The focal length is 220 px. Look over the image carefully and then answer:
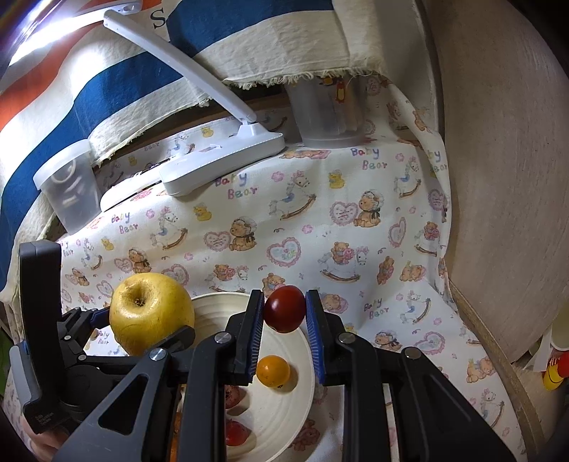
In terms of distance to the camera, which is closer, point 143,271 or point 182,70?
point 182,70

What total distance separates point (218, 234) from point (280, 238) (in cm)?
6.5

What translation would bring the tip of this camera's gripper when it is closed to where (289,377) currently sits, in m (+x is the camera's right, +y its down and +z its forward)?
(0.003, 0.080, 0.028)

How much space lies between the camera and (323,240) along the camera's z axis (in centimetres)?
22.4

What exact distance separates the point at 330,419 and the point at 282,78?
27.1 cm

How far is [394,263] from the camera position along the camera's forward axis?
230mm

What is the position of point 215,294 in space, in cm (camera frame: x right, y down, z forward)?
(-7.8, 6.2, 23.4)

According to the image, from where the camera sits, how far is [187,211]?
19.6 centimetres

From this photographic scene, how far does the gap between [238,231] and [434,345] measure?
23.7 cm

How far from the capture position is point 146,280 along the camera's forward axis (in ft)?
0.55

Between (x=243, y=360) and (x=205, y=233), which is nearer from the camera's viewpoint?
(x=243, y=360)

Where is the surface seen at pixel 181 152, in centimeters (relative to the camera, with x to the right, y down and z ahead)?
(-14.6, -12.4, 26.7)

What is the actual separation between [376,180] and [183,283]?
246mm

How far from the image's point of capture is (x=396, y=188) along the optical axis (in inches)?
8.12

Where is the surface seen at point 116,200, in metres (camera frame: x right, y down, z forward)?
(-0.216, -0.050, 0.218)

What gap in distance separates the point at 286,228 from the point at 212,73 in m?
0.18

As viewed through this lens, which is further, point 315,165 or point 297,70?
point 315,165

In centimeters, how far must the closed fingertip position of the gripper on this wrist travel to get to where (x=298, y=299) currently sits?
1.6

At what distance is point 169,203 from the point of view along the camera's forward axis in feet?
0.62

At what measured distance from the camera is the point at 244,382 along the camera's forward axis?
0.208 feet

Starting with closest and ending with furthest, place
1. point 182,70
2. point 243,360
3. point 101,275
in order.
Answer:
point 243,360 → point 182,70 → point 101,275

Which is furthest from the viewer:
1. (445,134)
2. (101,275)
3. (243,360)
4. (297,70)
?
(101,275)

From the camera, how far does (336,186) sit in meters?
0.20

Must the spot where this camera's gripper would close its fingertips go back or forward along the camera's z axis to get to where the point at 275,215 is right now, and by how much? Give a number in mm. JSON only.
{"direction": "forward", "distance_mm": 84}

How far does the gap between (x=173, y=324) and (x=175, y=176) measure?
0.410ft

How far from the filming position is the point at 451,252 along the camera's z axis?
0.687ft

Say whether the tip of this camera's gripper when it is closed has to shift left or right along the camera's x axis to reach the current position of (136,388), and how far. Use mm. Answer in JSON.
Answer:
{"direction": "left", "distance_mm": 49}
